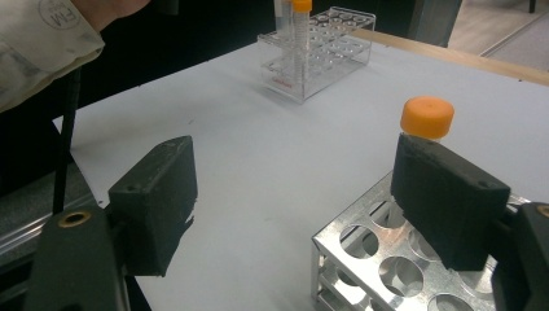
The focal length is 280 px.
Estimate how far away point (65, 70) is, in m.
0.277
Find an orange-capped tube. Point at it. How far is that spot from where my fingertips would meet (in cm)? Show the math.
Where the fingertips would meet: at (296, 171), depth ≈ 11.2 cm
Orange-capped tube: at (427, 112), depth ≈ 12.4 cm
Forward = object depth − fingertip depth = 12.4 − 11.2 = 1.2 cm
Right of the fingertips ≈ 5.9 cm
Down from the fingertips ≈ -2.6 cm
Total distance = √(forward² + right² + down²) = √(1.2² + 5.9² + (-2.6)²) = 6.6 cm
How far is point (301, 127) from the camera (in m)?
0.333
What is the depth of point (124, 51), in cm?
90.3
